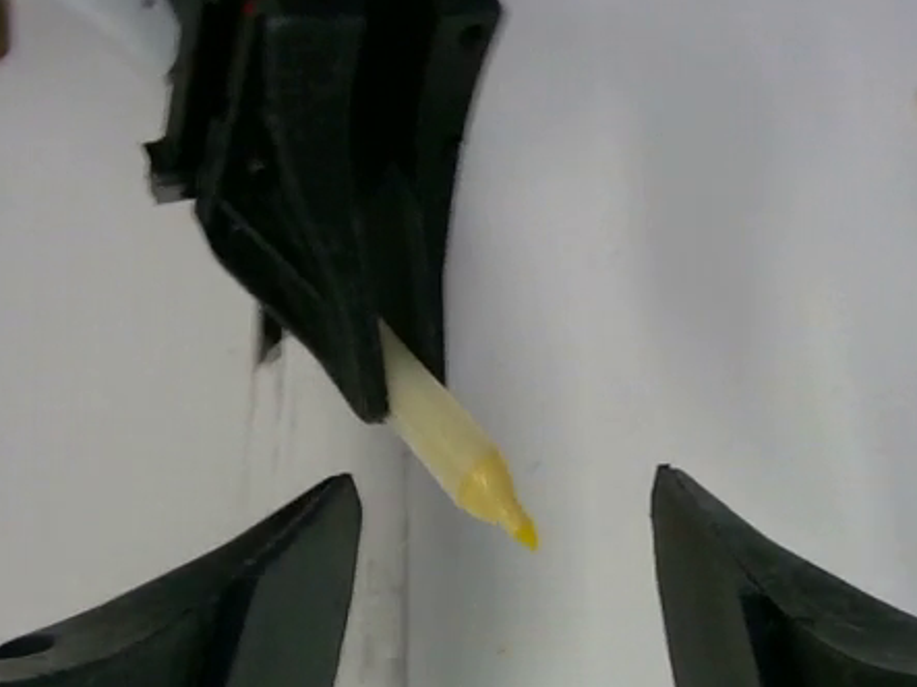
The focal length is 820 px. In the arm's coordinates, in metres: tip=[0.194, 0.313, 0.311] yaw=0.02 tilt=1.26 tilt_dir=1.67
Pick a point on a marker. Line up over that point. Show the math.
Marker: pixel (431, 419)
Going straight down, the gripper lands at: (672, 626)
Gap right in the image ≈ -0.045 m
Gap up in the image ≈ 0.042 m
Image right, in the arm's axes = (cos(yaw), sin(yaw)) = (cos(0.02), sin(0.02)) = (1.000, 0.020)
Image up, in the arm's axes = (-sin(yaw), cos(yaw)) = (-0.020, 1.000)
Move = gap right * image right + gap up * image up = -0.045 * (1.000, 0.020) + 0.042 * (-0.020, 1.000) = (-0.046, 0.041) m
New position = tip + move = (0.194, 0.313) + (-0.046, 0.041) = (0.148, 0.354) m
Length of the move = sqrt((-0.046)^2 + 0.041^2) = 0.062 m
Lined up before the move (within 0.02 m)? 0.062 >= 0.02, so no
